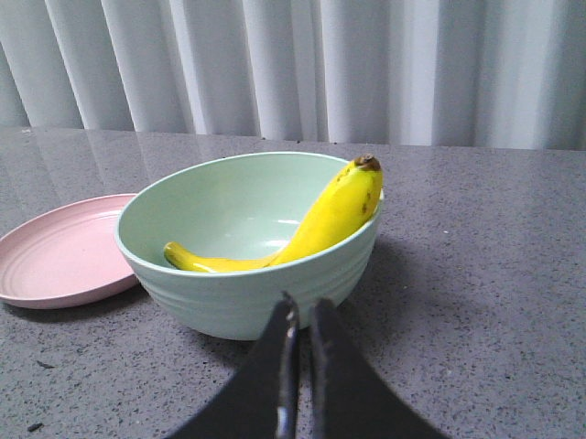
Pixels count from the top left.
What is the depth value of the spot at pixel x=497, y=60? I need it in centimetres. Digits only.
60.1
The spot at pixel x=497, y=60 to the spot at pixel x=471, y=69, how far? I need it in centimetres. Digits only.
3.4
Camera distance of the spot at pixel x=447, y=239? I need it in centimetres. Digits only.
43.7
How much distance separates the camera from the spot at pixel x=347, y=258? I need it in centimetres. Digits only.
27.6
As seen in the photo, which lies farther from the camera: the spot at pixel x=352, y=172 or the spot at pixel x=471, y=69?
spot at pixel x=471, y=69
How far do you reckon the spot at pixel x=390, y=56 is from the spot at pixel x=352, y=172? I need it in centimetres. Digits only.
43.2
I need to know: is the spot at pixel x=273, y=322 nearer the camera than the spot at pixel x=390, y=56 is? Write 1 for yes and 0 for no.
1
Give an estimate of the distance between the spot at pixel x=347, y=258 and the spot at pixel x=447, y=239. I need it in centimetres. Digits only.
19.8
